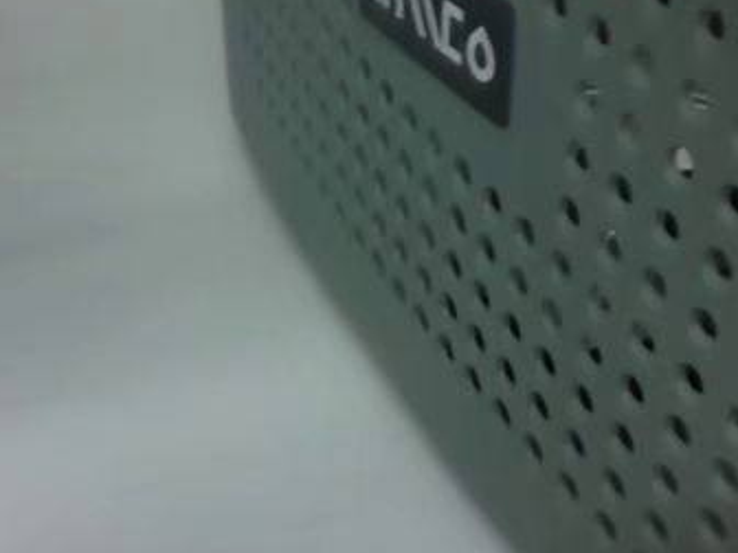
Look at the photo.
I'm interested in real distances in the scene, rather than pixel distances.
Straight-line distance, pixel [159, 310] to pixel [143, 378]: 2.5 cm.
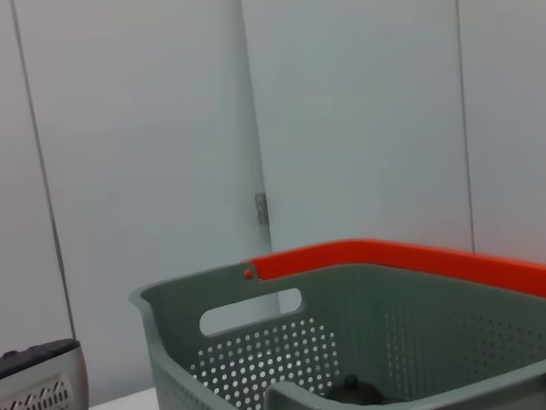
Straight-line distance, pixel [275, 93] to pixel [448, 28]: 28.2 cm.
